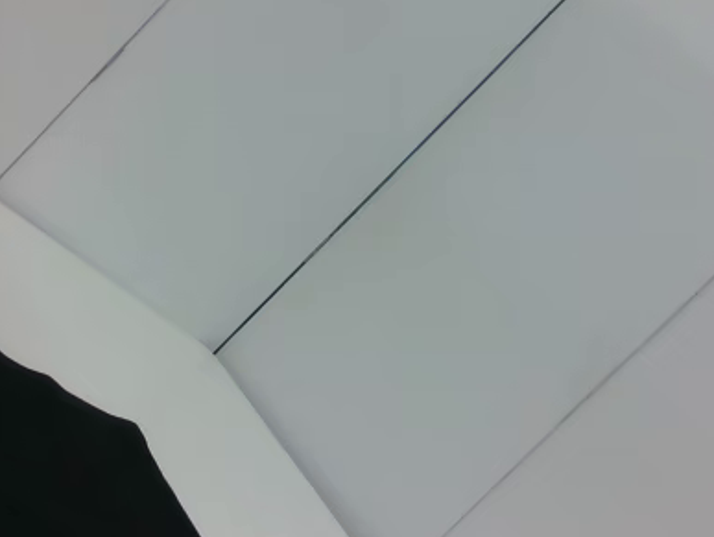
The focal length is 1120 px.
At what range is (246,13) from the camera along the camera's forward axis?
1119 millimetres

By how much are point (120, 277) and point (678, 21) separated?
0.67m

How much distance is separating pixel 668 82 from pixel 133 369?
25.48 inches

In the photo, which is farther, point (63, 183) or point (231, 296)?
point (231, 296)

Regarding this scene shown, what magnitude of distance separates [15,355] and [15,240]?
0.27 meters

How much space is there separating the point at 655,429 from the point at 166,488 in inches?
20.07

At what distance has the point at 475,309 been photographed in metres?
1.24

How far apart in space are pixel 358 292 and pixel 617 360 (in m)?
0.32

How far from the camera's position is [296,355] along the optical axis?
1.33 meters

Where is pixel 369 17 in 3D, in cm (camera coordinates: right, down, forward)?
(1.3, -26.7, 120.6)

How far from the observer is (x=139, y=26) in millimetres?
1060

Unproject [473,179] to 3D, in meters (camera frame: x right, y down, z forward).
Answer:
(0.133, -0.102, 1.311)

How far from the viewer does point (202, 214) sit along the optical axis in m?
1.25

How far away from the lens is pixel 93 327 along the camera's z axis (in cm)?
100.2

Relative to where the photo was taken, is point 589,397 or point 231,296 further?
point 231,296

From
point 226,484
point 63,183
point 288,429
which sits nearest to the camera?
point 226,484

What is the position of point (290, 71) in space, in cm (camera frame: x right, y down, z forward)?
(-7.0, -20.9, 119.2)

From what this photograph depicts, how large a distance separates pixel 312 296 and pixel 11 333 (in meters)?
0.58

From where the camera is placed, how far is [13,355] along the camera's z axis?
77.2 centimetres

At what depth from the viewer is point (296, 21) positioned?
1158 mm

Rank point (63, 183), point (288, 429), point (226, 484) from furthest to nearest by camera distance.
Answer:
point (288, 429) > point (63, 183) > point (226, 484)

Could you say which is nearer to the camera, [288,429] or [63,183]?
[63,183]

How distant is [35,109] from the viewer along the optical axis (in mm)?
1049
